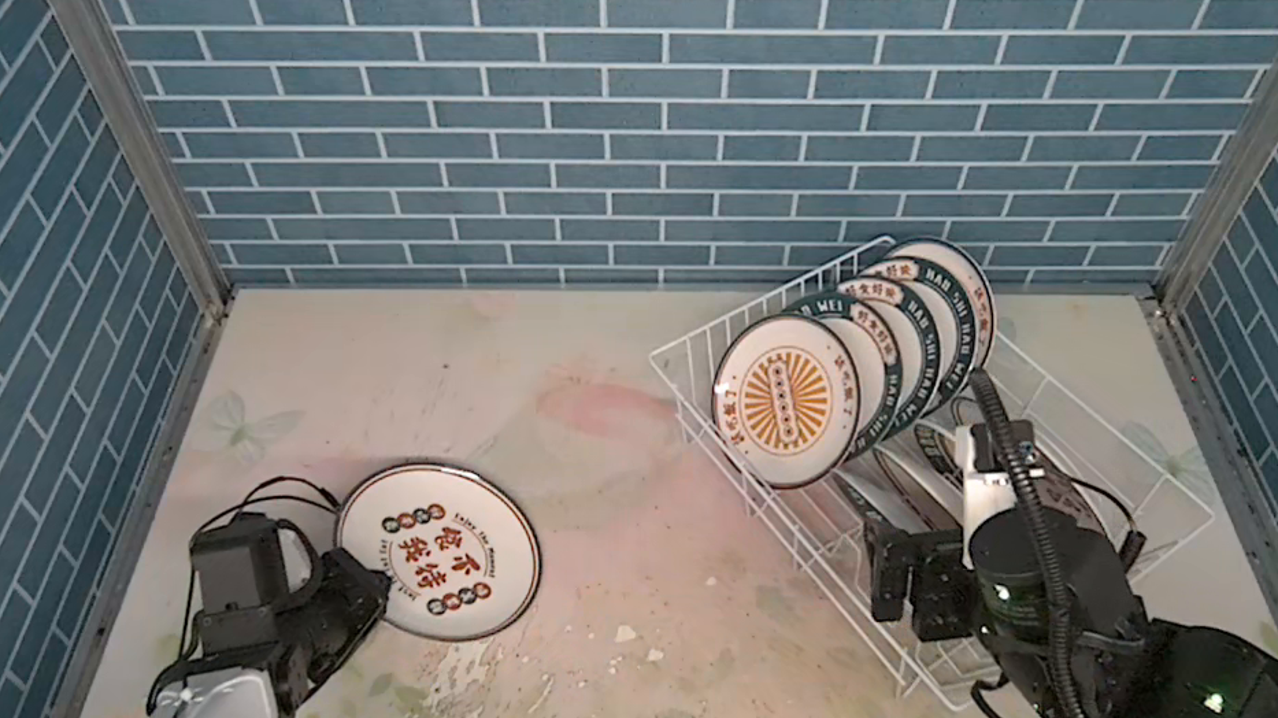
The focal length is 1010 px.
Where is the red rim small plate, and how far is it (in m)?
(980, 291), 1.029 m
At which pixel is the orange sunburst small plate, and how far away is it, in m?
(788, 395), 1.036 m
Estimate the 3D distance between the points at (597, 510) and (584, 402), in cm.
14.0
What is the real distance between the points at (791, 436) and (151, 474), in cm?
70.5
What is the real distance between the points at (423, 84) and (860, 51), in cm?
45.0
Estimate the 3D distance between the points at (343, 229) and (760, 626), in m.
0.675
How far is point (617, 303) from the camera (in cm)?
124.3
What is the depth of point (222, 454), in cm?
108.6
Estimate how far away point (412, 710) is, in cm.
90.0
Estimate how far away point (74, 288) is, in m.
0.984
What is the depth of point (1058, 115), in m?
1.083
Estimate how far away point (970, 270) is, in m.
1.037
